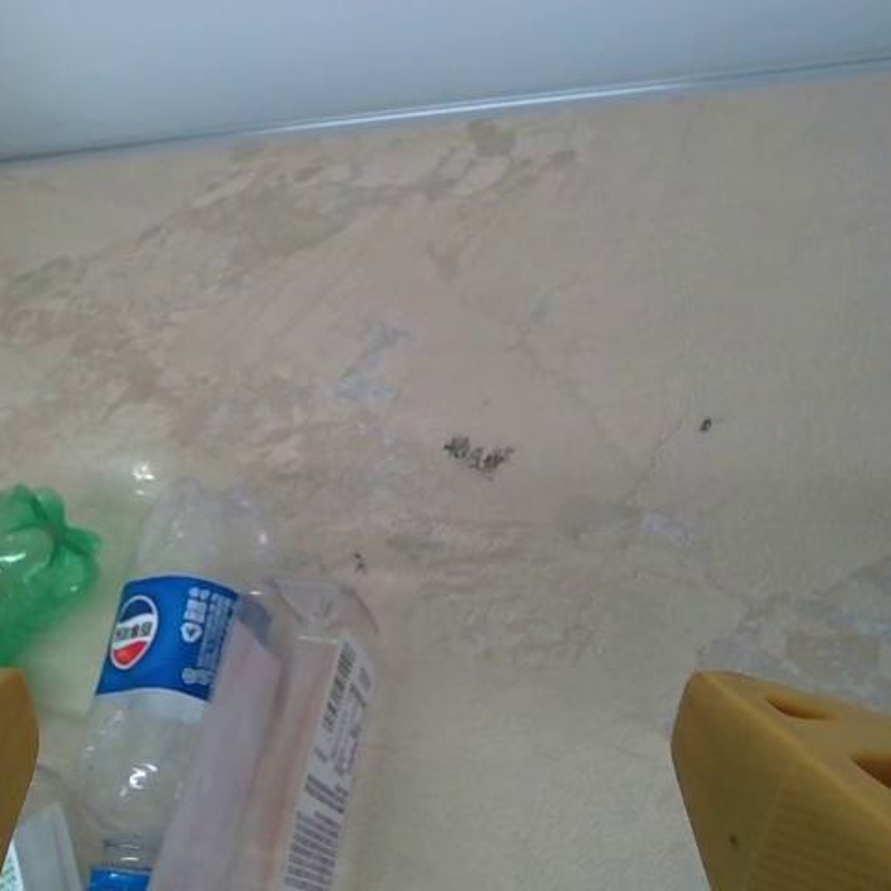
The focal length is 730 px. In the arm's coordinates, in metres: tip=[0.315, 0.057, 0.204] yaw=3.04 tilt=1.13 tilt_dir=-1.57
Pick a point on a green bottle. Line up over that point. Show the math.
Green bottle: pixel (12, 567)
Spot straight below the gripper: (479, 881)
Offset right in the image ≈ -0.173 m
Offset up in the image ≈ 0.108 m
Image right, in the arm's axes = (cos(yaw), sin(yaw)) = (cos(3.04), sin(3.04)) = (-0.995, 0.101)
Image up, in the arm's axes = (-sin(yaw), cos(yaw)) = (-0.101, -0.995)
Move = offset right * image right + offset up * image up = -0.173 * (-0.995, 0.101) + 0.108 * (-0.101, -0.995) = (0.161, -0.125) m
Target = tip + move = (0.315, 0.057) + (0.161, -0.125) = (0.476, -0.068) m
Length of the move = sqrt(0.161^2 + (-0.125)^2) = 0.204 m
Already lined up (within 0.02 m)? 0.204 >= 0.02, so no
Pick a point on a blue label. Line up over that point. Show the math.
Blue label: pixel (173, 620)
Spot straight below the gripper: (479, 881)
Offset right in the image ≈ -0.096 m
Offset up in the image ≈ 0.078 m
Image right, in the arm's axes = (cos(yaw), sin(yaw)) = (cos(3.04), sin(3.04)) = (-0.995, 0.101)
Image up, in the arm's axes = (-sin(yaw), cos(yaw)) = (-0.101, -0.995)
Move = offset right * image right + offset up * image up = -0.096 * (-0.995, 0.101) + 0.078 * (-0.101, -0.995) = (0.088, -0.087) m
Target = tip + move = (0.315, 0.057) + (0.088, -0.087) = (0.403, -0.030) m
Length of the move = sqrt(0.088^2 + (-0.087)^2) = 0.124 m
Already lined up (within 0.02 m)? 0.124 >= 0.02, so no
